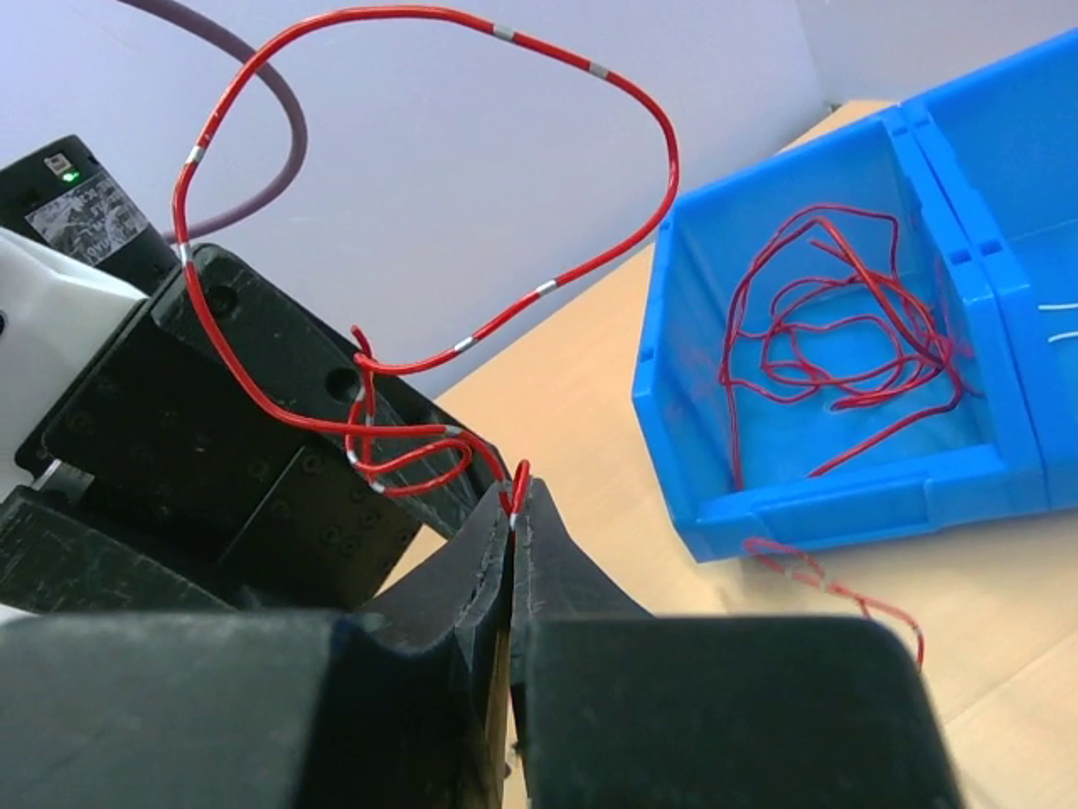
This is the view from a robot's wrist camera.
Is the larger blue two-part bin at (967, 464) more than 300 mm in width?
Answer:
no
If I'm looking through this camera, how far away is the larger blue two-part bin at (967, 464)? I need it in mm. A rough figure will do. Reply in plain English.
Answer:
Somewhere near 264 mm.
